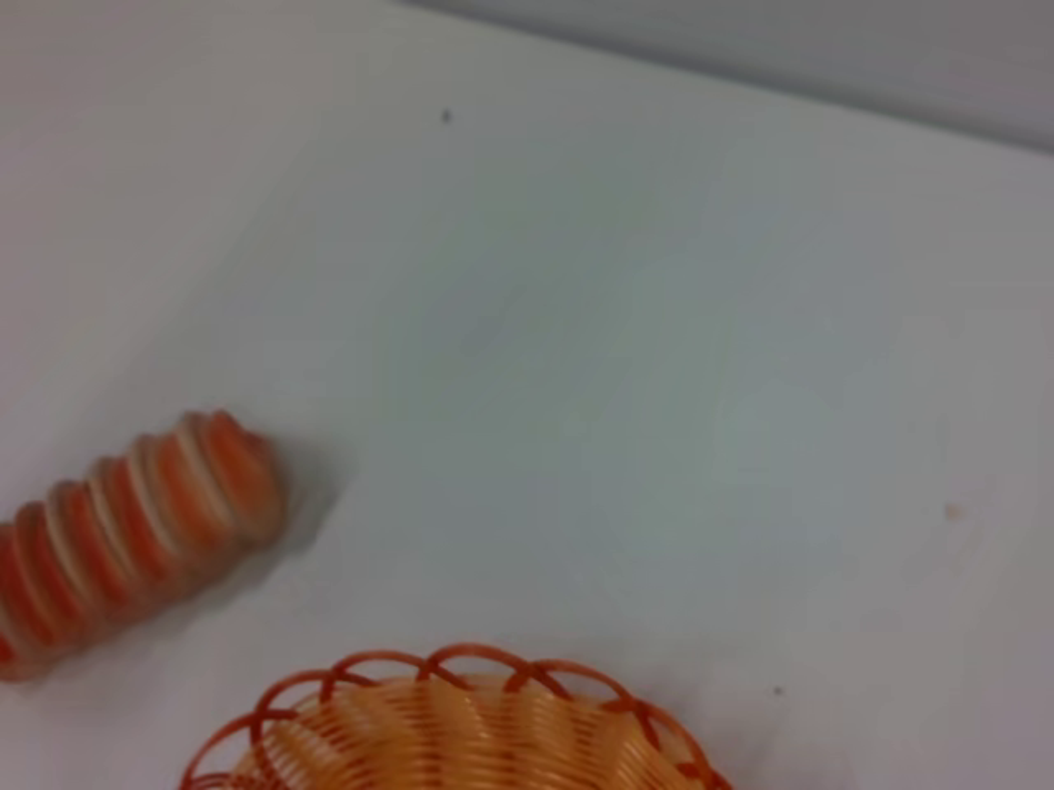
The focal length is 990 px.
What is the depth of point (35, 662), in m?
0.365
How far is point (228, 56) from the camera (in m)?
0.532
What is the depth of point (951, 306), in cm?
35.1
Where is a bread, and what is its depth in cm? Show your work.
Location: (134, 527)
Opposite edges: (86, 474), (162, 609)
Size in the image = √((162 − 86)² + (609 − 474)²) = 155 px
Physical size ≈ 5.8 cm
Depth = focal length × physical size / size in the image = 990 × 5.8 / 155 = 37.0 cm
